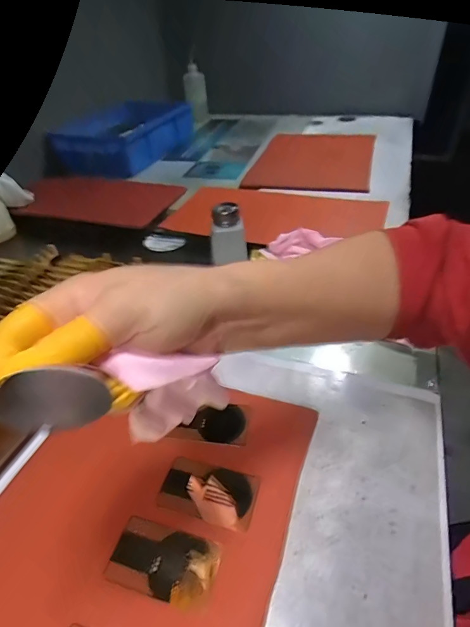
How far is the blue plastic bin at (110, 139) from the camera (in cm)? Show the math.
Edge pixels: (55, 167), (191, 113)
Physical size ≈ 42.5 cm
Size in the image = √((191 - 55)² + (167 - 113)²) = 146 px
Focal length ≈ 380 px
Depth = focal length × physical size / size in the image = 380 × 42.5 / 146 = 110.6 cm
